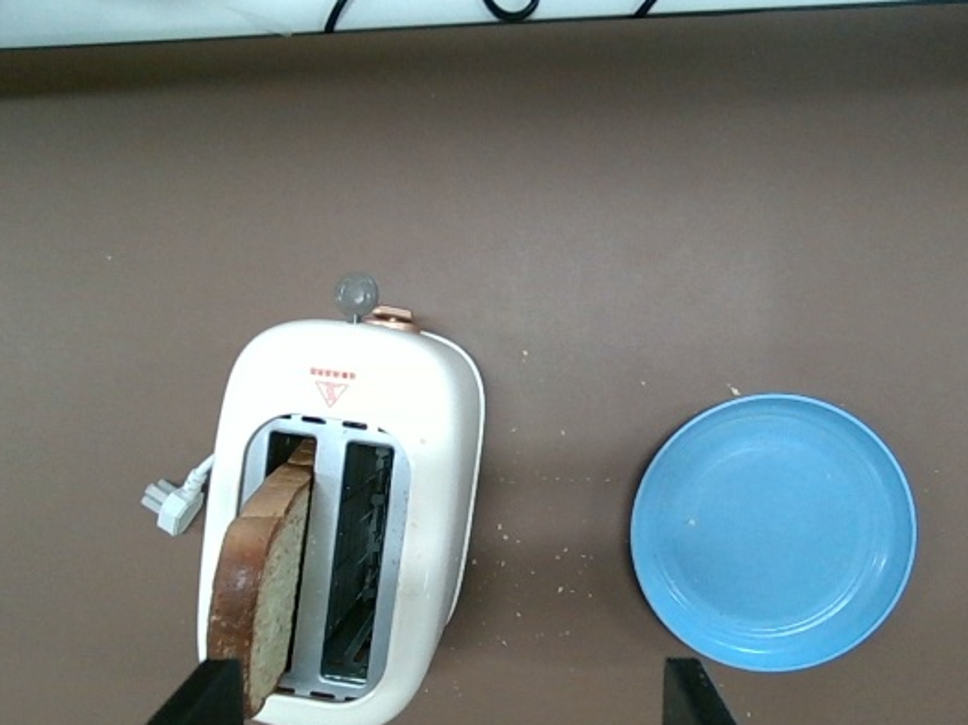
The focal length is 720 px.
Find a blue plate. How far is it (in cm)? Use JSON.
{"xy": [775, 528], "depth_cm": 51.6}
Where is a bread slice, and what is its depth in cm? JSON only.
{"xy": [259, 570], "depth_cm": 30.2}
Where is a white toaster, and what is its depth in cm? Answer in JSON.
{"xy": [386, 395], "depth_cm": 36.5}
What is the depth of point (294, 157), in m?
0.524
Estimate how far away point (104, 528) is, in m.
0.542
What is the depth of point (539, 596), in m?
0.532
